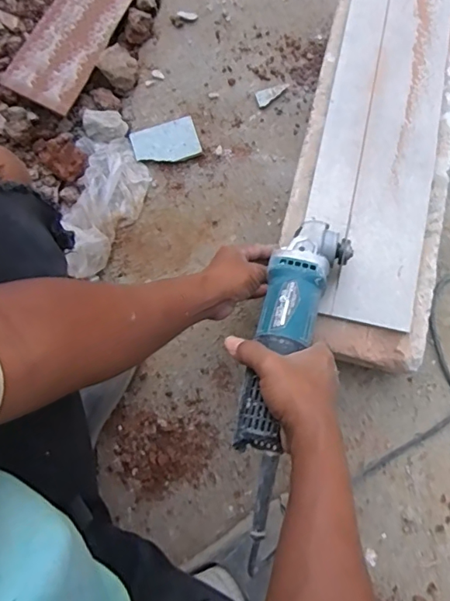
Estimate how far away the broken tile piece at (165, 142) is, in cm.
74.9
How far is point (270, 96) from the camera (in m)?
0.775
